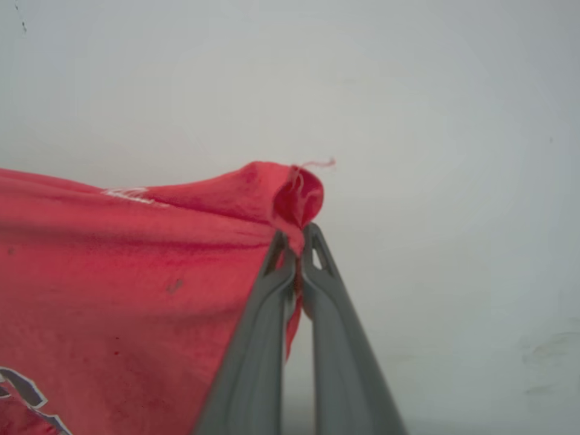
Query: Quick sanity check: point (x=383, y=105) more than 220 mm out from the camera? (Y/N)
Result: Y
Query: Quick sanity check: point (x=487, y=370) more than 200 mm out from the camera? (Y/N)
Result: Y
Query: Quick sanity check: point (x=331, y=130) more than 200 mm out from the camera? (Y/N)
Result: Y
Query: Quick sanity check: point (x=106, y=66) more than 600 mm out from the camera? (Y/N)
Result: N
